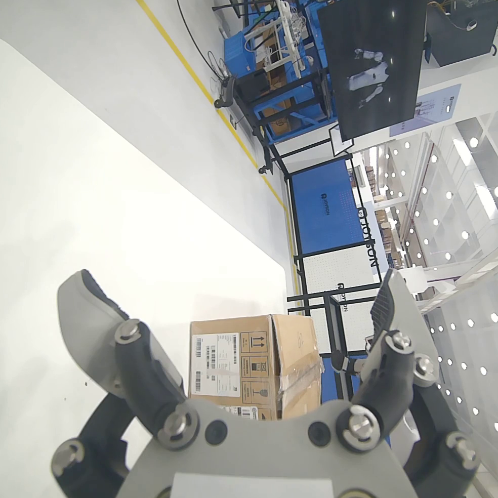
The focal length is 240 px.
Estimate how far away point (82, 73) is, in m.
1.048
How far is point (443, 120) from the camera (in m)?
3.243
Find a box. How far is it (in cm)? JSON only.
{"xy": [259, 368], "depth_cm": 37.7}
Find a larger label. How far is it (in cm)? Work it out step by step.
Pixel: (214, 353)
Edge pixels: (214, 334), (216, 395)
Apparent size = √((216 − 214)² + (395 − 334)²) = 61 px
Actual size ≈ 9.8 cm
Depth = focal length × actual size ÷ apparent size = 240 × 9.8 ÷ 61 = 38.6 cm
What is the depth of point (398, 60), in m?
2.028
